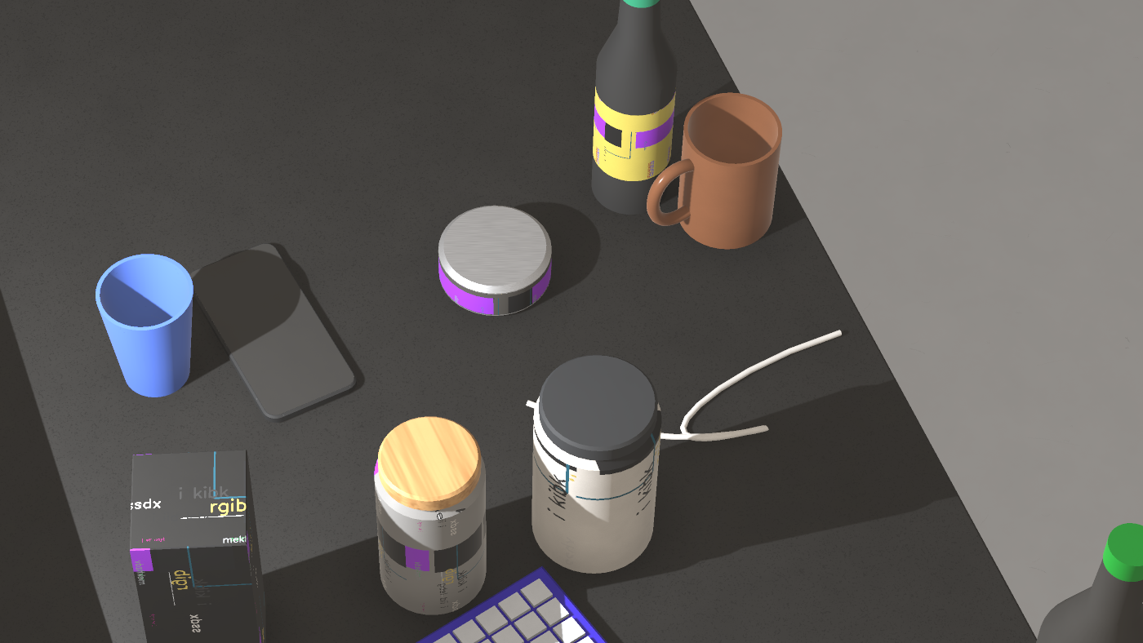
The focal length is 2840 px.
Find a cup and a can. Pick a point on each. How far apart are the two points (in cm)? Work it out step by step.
Cup: at (148, 321), depth: about 208.3 cm
Can: at (495, 260), depth: about 211.6 cm
Difference across the image: about 25.7 cm
Depth difference = 211.6 - 208.3 = 3.3 cm
Distance = sqrt(difference across the image^2 + depth difference^2) = sqrt(25.7^2 + 3.3^2) = 25.9 cm
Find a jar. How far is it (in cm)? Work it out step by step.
Position in the image: (431, 515)
Edges: (377, 516), (485, 515)
Size in pixels = sqrt((485 - 377)^2 + (516 - 515)^2) = 108 px
Actual size: about 7.2 cm
Distance = focal length * actual size / size in pixels = 2840 * 7.2 / 108 = 189.3 cm
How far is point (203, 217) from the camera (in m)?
2.181
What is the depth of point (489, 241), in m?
2.127
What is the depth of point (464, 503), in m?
1.873
